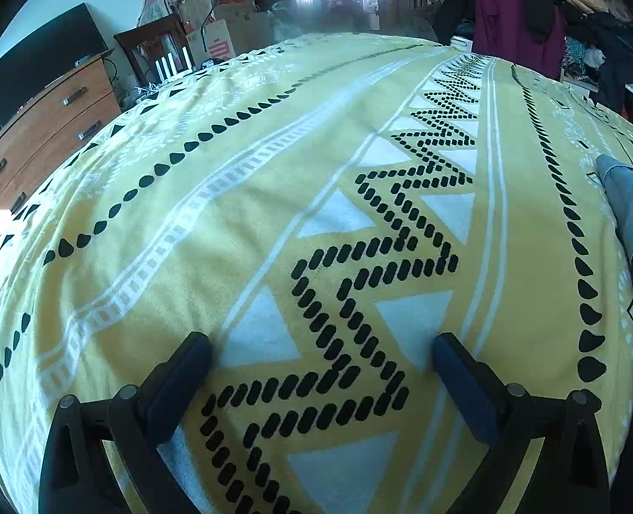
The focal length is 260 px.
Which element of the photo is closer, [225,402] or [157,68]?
[225,402]

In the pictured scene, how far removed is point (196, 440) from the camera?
0.073 metres

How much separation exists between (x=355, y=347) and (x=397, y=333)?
18 mm

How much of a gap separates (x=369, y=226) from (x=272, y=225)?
0.160ft

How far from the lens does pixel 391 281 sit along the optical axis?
0.110 m

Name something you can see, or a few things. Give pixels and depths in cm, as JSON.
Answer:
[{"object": "soft zigzag-print yellow blanket", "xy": [248, 215], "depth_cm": 13.7}]

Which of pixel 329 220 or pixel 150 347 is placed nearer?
pixel 150 347

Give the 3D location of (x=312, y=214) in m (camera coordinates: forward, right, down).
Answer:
(0.136, -0.002, -0.022)

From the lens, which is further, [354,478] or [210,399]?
[210,399]

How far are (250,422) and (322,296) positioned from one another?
0.058m

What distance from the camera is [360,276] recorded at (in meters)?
0.112

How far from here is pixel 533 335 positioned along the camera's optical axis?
0.086 meters

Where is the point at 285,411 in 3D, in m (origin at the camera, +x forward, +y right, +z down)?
(0.081, -0.011, 0.054)

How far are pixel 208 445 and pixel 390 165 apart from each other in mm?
183

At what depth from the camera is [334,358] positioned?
0.092 metres

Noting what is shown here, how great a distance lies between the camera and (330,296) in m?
0.108

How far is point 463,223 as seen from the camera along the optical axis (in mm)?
128

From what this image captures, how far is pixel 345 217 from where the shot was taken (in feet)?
0.440
